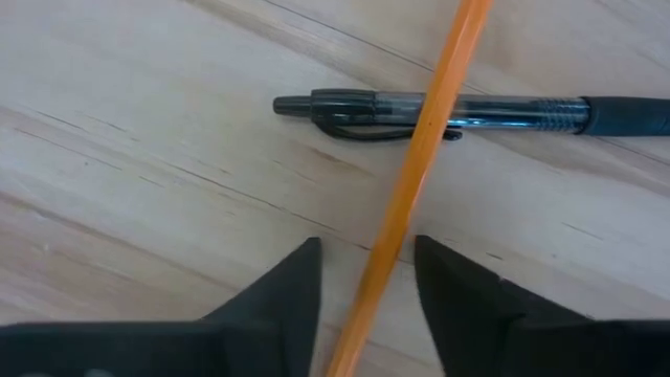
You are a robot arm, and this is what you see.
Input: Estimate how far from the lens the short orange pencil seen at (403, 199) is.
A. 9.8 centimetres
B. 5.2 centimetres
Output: A
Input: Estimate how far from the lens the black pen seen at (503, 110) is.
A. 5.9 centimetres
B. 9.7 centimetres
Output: B
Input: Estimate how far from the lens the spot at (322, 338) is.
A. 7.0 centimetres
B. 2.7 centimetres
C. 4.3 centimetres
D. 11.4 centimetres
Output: D
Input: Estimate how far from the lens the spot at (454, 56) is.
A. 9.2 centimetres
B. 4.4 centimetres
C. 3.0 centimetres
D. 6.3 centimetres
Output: A
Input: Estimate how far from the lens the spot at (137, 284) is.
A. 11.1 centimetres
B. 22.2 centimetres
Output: A
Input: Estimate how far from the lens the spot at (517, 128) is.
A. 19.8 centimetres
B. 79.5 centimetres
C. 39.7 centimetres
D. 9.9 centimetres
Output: D
